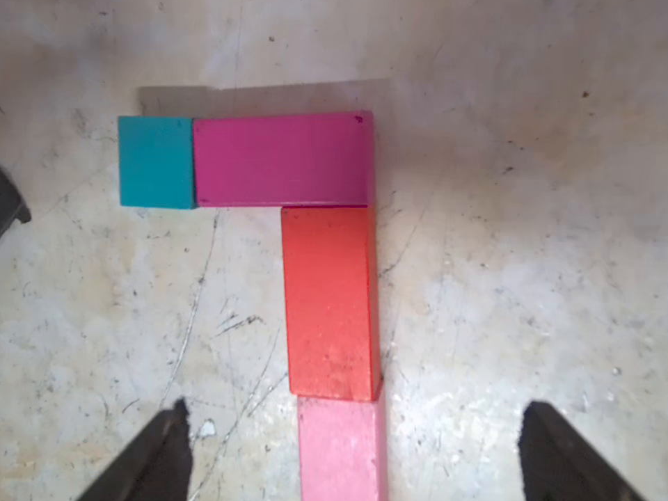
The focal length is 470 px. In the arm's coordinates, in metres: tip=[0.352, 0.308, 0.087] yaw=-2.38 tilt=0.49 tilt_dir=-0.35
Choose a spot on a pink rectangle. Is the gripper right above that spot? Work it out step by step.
Pink rectangle: pixel (343, 488)
Spot straight below the gripper: (397, 325)
Error right in the image ~ -0.017 m
Error up in the image ~ -0.053 m
Image right, in the arm's axes = (cos(yaw), sin(yaw)) = (cos(-2.38), sin(-2.38)) = (-0.724, -0.690)
Image up, in the arm's axes = (-sin(yaw), cos(yaw)) = (0.690, -0.724)
Move = error right * image right + error up * image up = -0.017 * (-0.724, -0.690) + (-0.053) * (0.690, -0.724) = (-0.024, 0.050) m
Target = tip + move = (0.352, 0.308) + (-0.024, 0.050) = (0.328, 0.358) m
Length of the move = sqrt((-0.024)**2 + 0.050**2) = 0.055 m
Lined up (within 0.02 m)? 0.055 >= 0.02, so no
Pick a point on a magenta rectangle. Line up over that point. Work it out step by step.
Magenta rectangle: pixel (282, 157)
Spot straight below the gripper: (397, 325)
Error right in the image ~ -0.037 m
Error up in the image ~ 0.056 m
Image right, in the arm's axes = (cos(yaw), sin(yaw)) = (cos(-2.38), sin(-2.38)) = (-0.724, -0.690)
Image up, in the arm's axes = (-sin(yaw), cos(yaw)) = (0.690, -0.724)
Move = error right * image right + error up * image up = -0.037 * (-0.724, -0.690) + 0.056 * (0.690, -0.724) = (0.065, -0.015) m
Target = tip + move = (0.352, 0.308) + (0.065, -0.015) = (0.417, 0.293) m
Length of the move = sqrt(0.065**2 + (-0.015)**2) = 0.067 m
Lined up to begin with (within 0.02 m)? 0.067 >= 0.02, so no
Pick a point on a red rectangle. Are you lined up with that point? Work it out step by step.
Red rectangle: pixel (330, 300)
Spot straight below the gripper: (397, 325)
Error right in the image ~ -0.021 m
Error up in the image ~ 0.011 m
Image right, in the arm's axes = (cos(yaw), sin(yaw)) = (cos(-2.38), sin(-2.38)) = (-0.724, -0.690)
Image up, in the arm's axes = (-sin(yaw), cos(yaw)) = (0.690, -0.724)
Move = error right * image right + error up * image up = -0.021 * (-0.724, -0.690) + 0.011 * (0.690, -0.724) = (0.023, 0.007) m
Target = tip + move = (0.352, 0.308) + (0.023, 0.007) = (0.375, 0.315) m
Length of the move = sqrt(0.023**2 + 0.007**2) = 0.024 m
Lined up (within 0.02 m)? 0.024 >= 0.02, so no
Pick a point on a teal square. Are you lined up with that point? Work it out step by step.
Teal square: pixel (155, 163)
Spot straight below the gripper: (397, 325)
Error right in the image ~ -0.086 m
Error up in the image ~ 0.055 m
Image right, in the arm's axes = (cos(yaw), sin(yaw)) = (cos(-2.38), sin(-2.38)) = (-0.724, -0.690)
Image up, in the arm's axes = (-sin(yaw), cos(yaw)) = (0.690, -0.724)
Move = error right * image right + error up * image up = -0.086 * (-0.724, -0.690) + 0.055 * (0.690, -0.724) = (0.100, 0.020) m
Target = tip + move = (0.352, 0.308) + (0.100, 0.020) = (0.452, 0.328) m
Length of the move = sqrt(0.100**2 + 0.020**2) = 0.102 m
Lined up (within 0.02 m)? 0.102 >= 0.02, so no
